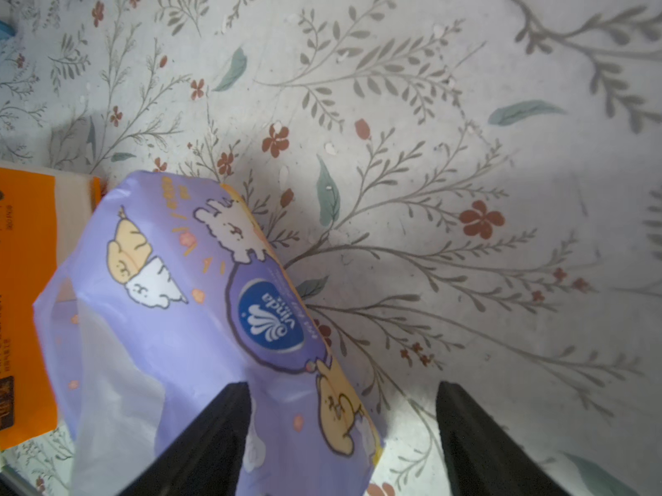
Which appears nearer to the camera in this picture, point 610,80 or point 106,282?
point 610,80

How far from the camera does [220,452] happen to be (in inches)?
3.20

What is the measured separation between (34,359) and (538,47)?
29.4 cm

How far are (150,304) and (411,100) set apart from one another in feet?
0.44

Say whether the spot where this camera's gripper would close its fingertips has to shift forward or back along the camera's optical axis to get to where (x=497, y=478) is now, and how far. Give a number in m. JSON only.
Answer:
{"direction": "back", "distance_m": 0.031}

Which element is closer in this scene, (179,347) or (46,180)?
(179,347)

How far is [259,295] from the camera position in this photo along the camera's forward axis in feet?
0.38

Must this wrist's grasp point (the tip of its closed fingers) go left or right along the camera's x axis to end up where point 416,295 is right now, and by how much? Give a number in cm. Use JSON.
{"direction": "right", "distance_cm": 3.2}

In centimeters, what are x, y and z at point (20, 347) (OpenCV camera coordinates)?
(-17.9, 5.4, 16.9)

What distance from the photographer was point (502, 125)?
0.336 feet

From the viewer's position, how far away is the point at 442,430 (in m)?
0.10

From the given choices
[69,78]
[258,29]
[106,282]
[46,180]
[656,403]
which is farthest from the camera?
[69,78]

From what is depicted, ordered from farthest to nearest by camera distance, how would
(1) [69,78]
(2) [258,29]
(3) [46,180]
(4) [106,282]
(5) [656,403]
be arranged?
(1) [69,78] → (3) [46,180] → (2) [258,29] → (4) [106,282] → (5) [656,403]

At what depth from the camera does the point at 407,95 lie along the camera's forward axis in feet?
0.39

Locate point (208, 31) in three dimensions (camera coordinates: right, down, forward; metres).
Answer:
(-0.073, -0.121, 0.167)

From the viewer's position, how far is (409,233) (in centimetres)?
11.8

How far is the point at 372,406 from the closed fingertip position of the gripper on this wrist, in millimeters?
39

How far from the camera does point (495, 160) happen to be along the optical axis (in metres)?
0.10

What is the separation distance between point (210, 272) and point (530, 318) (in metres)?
0.12

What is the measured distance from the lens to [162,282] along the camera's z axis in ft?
0.37

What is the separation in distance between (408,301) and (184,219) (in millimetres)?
100

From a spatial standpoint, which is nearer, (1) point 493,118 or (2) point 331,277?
(1) point 493,118

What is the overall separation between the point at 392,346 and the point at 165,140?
184 mm

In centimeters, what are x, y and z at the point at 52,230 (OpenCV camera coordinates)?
(-17.7, -1.1, 18.4)

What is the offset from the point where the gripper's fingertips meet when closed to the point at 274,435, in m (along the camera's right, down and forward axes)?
(-0.024, 0.013, 0.004)

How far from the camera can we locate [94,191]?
0.21 meters

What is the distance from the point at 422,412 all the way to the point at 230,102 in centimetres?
17.8
